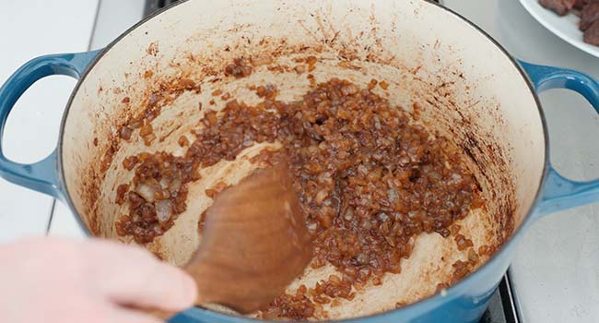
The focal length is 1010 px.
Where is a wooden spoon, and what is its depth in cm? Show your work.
Pixel: (251, 243)
Edges: (221, 304), (286, 165)
Size in the image = sqrt((286 - 221)^2 + (304 - 165)^2) = 153 px
Physical size: about 7.0 cm
Depth = focal length * physical size / size in the image = 1010 * 7.0 / 153 = 46.2 cm
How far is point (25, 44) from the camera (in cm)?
60.5
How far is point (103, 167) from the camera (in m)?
0.535
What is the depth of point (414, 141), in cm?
57.7
